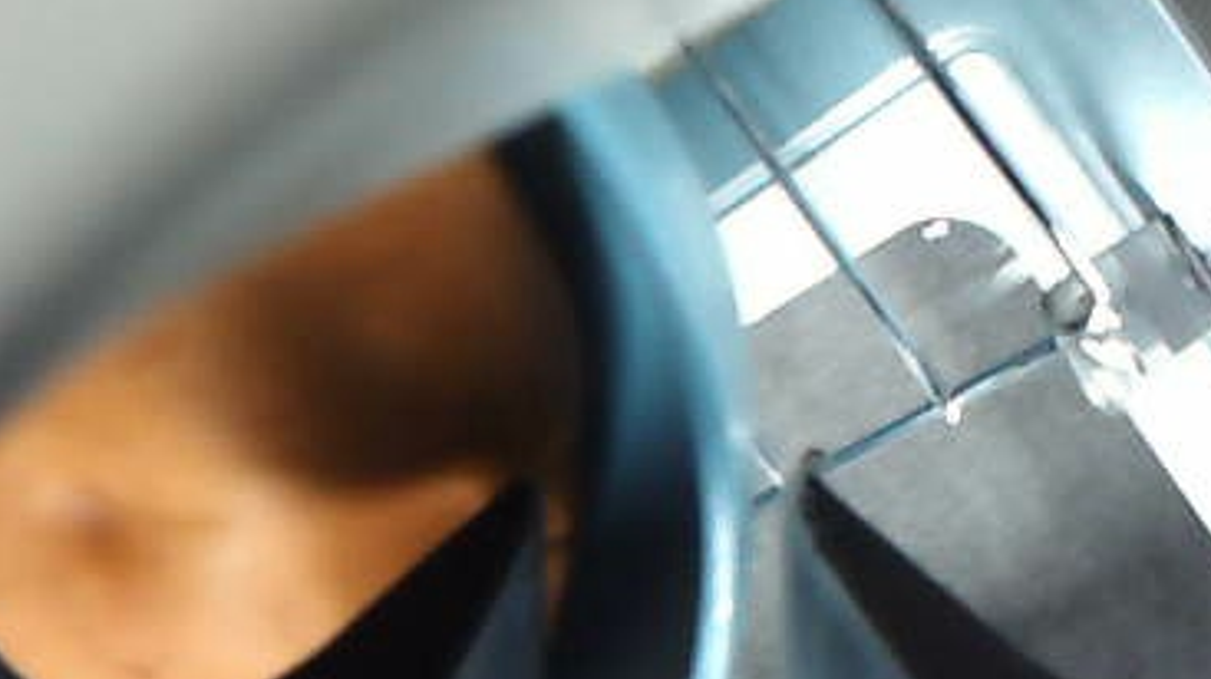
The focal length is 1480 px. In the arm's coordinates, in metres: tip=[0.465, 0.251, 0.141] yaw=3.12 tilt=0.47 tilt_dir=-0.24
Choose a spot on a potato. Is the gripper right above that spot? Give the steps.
Potato: pixel (226, 459)
Spot straight below the gripper: (678, 512)
Error right in the picture: about -0.037 m
Error up in the picture: about 0.003 m
Picture right, in the arm's axes = (cos(yaw), sin(yaw)) = (cos(3.12), sin(3.12)) = (-1.000, 0.022)
Picture up, in the arm's axes = (-sin(yaw), cos(yaw)) = (-0.022, -1.000)
Move = error right * picture right + error up * picture up = -0.037 * (-1.000, 0.022) + 0.003 * (-0.022, -1.000) = (0.037, -0.004) m
New position = tip + move = (0.465, 0.251) + (0.037, -0.004) = (0.502, 0.247) m
Distance to move = sqrt(0.037^2 + (-0.004)^2) = 0.037 m
Lined up (within 0.02 m)? 0.037 >= 0.02, so no
